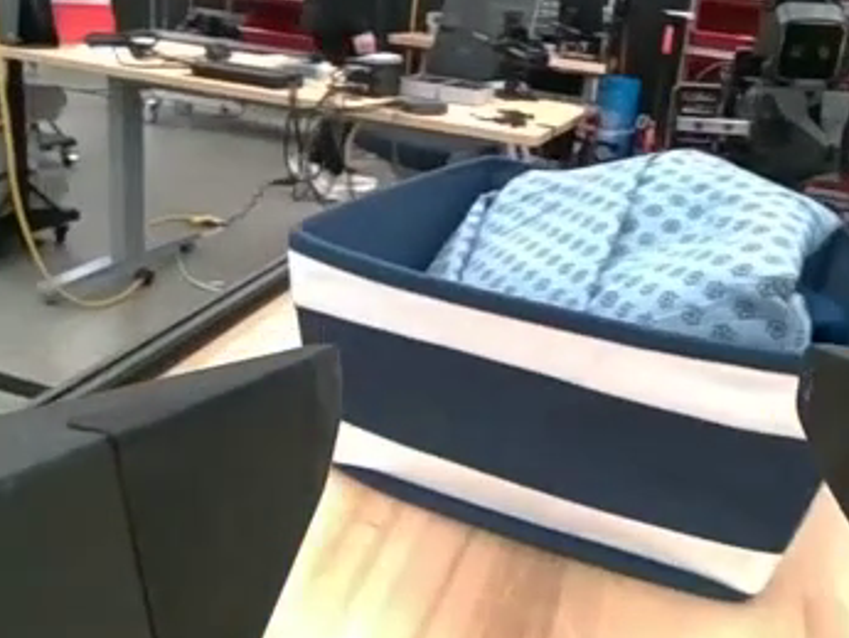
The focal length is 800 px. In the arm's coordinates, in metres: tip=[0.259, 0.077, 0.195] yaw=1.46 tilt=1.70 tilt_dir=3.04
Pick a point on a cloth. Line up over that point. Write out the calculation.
Cloth: pixel (660, 242)
Where the gripper would land: below the picture
Error right in the picture ≈ 0.073 m
Error up in the picture ≈ 0.303 m
Picture right, in the arm's axes = (cos(yaw), sin(yaw)) = (cos(1.46), sin(1.46)) = (0.111, 0.994)
Picture up, in the arm's axes = (-sin(yaw), cos(yaw)) = (-0.994, 0.111)
Move = error right · picture right + error up · picture up = 0.073 · (0.111, 0.994) + 0.303 · (-0.994, 0.111) = (-0.293, 0.106) m
Goal = tip + move = (0.259, 0.077) + (-0.293, 0.106) = (-0.034, 0.183) m
Distance to move = √((-0.293)² + 0.106²) = 0.312 m
Lined up before moving (within 0.02 m)? 0.312 ≥ 0.02, so no
